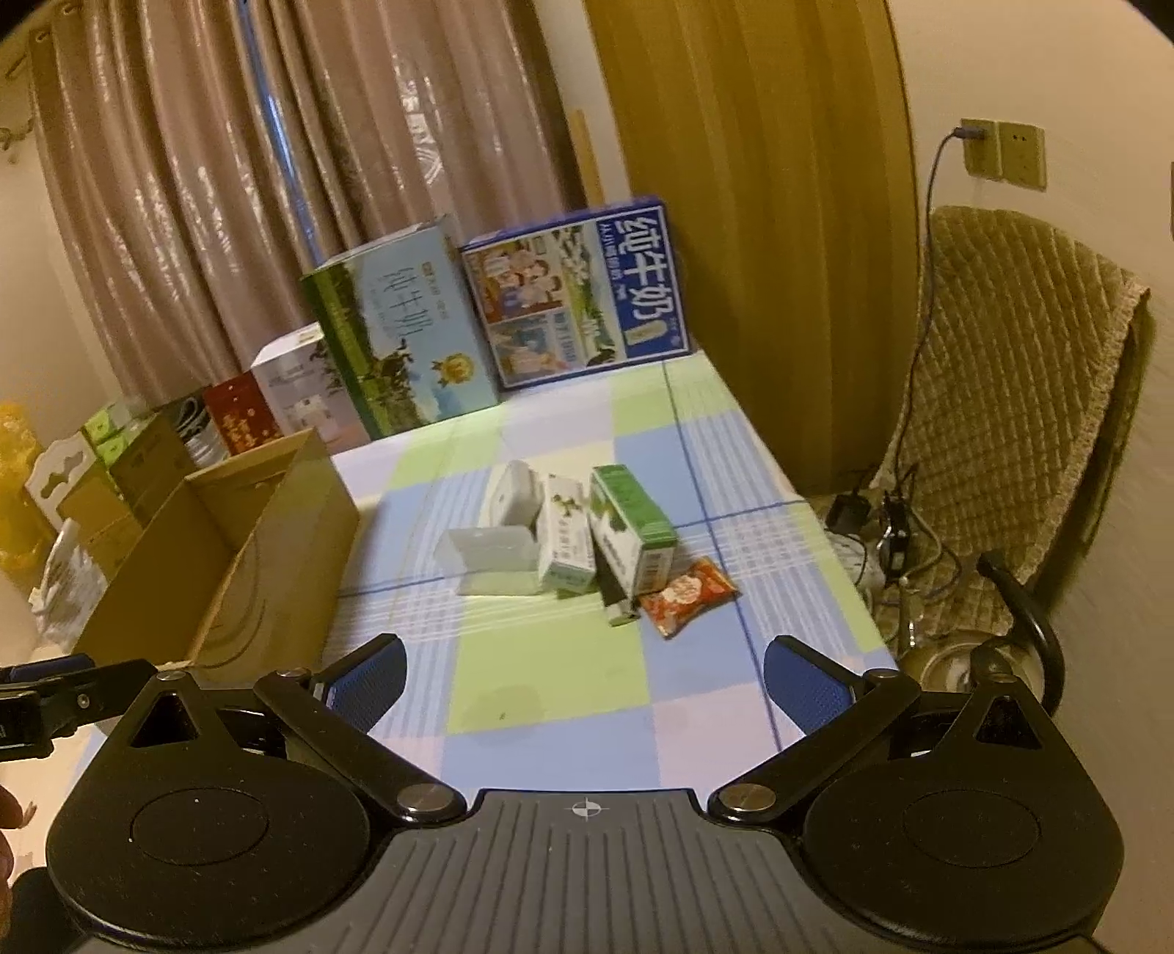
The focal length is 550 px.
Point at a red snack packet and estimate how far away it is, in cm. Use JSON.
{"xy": [703, 588], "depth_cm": 39.8}
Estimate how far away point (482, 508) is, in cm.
57.2
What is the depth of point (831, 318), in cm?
83.5
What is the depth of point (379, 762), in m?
0.06
